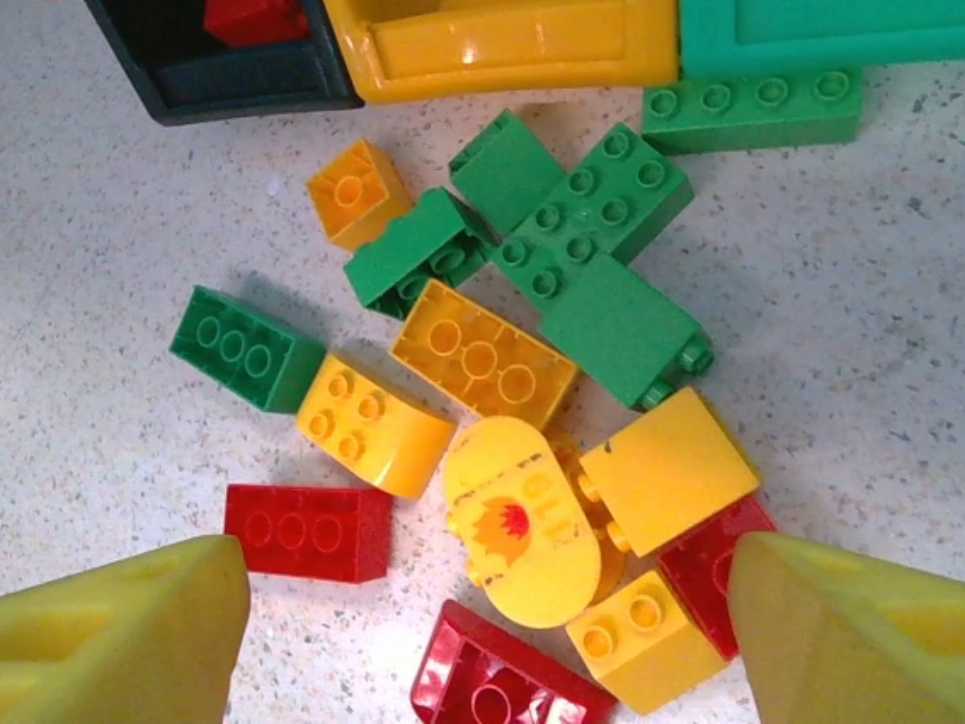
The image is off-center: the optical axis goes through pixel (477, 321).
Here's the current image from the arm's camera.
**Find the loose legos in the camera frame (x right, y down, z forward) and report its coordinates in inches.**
(0.1, 0.5, 9.0)

